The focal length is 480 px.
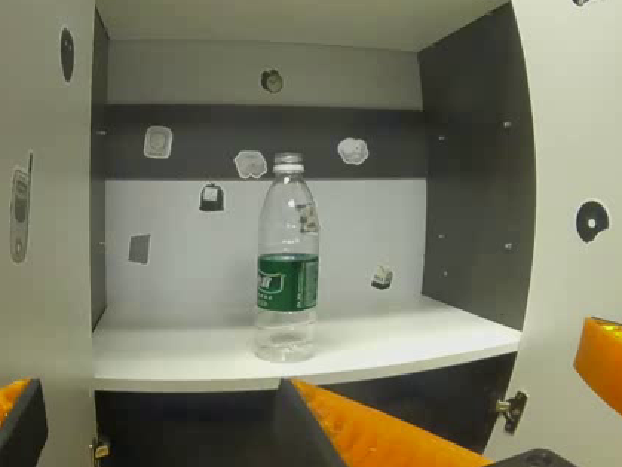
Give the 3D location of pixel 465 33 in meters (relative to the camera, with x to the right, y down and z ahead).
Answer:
(0.232, -0.292, 0.579)

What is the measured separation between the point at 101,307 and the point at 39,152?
16.64 inches

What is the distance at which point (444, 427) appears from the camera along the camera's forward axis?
617 mm

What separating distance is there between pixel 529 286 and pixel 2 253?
20.19 inches

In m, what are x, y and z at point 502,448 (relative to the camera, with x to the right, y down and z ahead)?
(0.246, 0.283, 0.476)

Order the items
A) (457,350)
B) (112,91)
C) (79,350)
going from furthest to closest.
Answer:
1. (112,91)
2. (457,350)
3. (79,350)

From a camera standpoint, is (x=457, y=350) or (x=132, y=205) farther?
(x=132, y=205)

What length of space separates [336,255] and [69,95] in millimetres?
504

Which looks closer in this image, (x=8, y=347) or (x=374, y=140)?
(x=8, y=347)

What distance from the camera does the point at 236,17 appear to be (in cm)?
53.0

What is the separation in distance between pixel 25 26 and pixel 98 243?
16.36 inches

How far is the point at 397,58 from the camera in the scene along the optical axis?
705mm

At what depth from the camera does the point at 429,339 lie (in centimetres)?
52.5

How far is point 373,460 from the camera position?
0.107 m

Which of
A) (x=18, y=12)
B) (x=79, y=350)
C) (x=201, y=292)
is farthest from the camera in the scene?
(x=201, y=292)

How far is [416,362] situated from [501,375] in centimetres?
14.8

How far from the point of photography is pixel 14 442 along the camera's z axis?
103 millimetres

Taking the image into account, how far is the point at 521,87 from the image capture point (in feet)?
1.613

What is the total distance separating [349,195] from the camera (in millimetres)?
701

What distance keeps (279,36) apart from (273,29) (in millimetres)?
35

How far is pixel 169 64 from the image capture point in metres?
0.597

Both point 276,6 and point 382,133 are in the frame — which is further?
point 382,133

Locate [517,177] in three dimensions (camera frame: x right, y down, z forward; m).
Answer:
(0.248, -0.064, 0.520)
